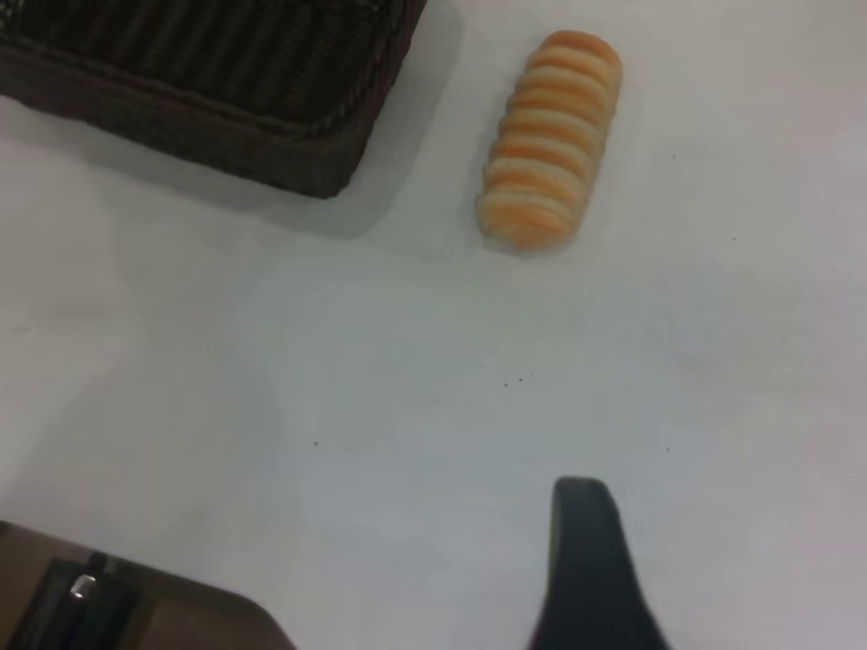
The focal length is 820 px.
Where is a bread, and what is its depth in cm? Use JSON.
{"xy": [549, 142], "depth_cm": 47.3}
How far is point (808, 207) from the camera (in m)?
0.502
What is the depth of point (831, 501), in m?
0.437
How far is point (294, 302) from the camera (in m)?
0.491
